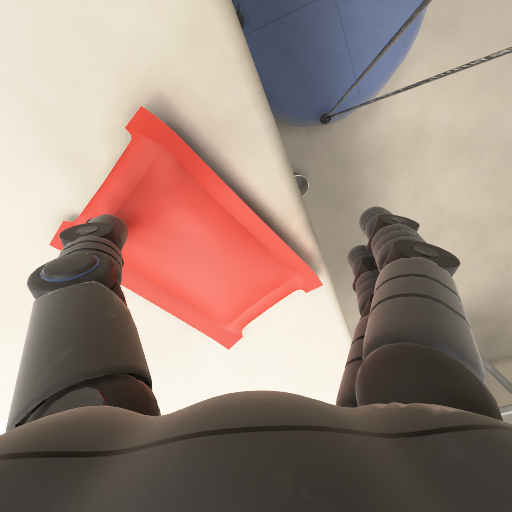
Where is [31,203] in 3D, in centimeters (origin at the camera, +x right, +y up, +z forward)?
(-16.5, 3.9, 15.8)

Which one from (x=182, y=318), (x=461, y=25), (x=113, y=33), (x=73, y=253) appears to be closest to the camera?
(x=73, y=253)

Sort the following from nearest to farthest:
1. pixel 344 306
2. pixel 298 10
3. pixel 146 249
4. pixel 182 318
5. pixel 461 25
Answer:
pixel 146 249 → pixel 182 318 → pixel 298 10 → pixel 461 25 → pixel 344 306

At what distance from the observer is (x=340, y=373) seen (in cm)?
29.2

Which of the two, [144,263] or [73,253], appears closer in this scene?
[73,253]

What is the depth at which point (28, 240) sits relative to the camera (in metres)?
0.17

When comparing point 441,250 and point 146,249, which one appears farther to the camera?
point 146,249

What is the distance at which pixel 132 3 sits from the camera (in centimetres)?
11.0

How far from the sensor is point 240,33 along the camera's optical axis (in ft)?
0.40

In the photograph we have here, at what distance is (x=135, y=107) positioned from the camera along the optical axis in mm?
132

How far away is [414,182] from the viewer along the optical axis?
0.96 m

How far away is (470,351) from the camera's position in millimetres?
48

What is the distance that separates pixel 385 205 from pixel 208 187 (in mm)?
1085

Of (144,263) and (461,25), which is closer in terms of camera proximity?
(144,263)

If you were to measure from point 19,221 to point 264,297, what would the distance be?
0.675 ft

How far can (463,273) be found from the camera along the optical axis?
4.070 feet

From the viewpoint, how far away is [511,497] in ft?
0.08

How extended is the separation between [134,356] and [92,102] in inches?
6.04

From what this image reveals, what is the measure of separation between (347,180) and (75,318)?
3.428 ft

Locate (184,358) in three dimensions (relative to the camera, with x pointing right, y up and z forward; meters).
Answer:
(-0.086, -0.124, 0.259)

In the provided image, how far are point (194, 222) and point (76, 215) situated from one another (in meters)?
0.09

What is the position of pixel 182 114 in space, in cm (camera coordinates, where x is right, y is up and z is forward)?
(-4.6, 8.9, 13.5)

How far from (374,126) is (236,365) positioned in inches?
38.81
